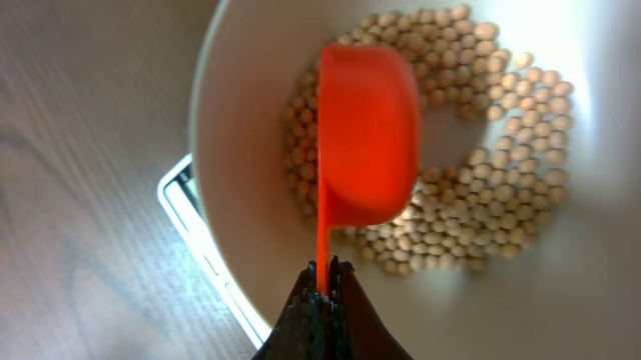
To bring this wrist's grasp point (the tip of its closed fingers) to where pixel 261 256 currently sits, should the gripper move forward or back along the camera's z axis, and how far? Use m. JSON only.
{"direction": "forward", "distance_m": 0.021}

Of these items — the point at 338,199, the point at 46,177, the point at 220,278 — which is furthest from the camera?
the point at 46,177

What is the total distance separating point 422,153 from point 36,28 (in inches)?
11.13

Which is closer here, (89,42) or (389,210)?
(389,210)

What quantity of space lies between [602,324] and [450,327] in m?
0.047

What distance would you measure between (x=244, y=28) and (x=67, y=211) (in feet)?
0.757

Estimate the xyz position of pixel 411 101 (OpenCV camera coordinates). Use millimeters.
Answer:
(27, -23, 95)

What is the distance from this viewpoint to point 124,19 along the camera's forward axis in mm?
217

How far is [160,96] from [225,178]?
139 millimetres

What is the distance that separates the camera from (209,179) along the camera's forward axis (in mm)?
105

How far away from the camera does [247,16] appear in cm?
9.9

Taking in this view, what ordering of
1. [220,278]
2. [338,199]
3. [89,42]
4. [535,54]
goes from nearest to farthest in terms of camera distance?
[338,199] → [535,54] → [220,278] → [89,42]

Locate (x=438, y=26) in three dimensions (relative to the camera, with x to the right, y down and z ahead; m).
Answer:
(0.051, -0.064, 0.136)

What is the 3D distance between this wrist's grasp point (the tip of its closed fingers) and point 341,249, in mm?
59

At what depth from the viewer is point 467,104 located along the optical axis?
0.139 m

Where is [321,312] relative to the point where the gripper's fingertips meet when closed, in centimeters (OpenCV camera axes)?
(0.1, -0.5, -2.2)

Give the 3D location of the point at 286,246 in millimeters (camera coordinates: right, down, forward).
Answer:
(-12, 27, 130)

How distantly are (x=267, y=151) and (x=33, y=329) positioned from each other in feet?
0.921

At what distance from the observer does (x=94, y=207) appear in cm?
23.8

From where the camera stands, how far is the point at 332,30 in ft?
0.444

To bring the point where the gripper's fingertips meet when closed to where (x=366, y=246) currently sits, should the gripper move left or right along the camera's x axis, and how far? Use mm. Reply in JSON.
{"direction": "right", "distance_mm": 23}

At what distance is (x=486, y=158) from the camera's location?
0.458 ft

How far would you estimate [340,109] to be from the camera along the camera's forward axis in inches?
3.53

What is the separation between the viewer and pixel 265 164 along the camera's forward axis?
0.135 m

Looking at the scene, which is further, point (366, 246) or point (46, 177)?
point (46, 177)

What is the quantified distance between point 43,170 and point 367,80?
0.270 meters

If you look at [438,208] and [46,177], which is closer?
[438,208]
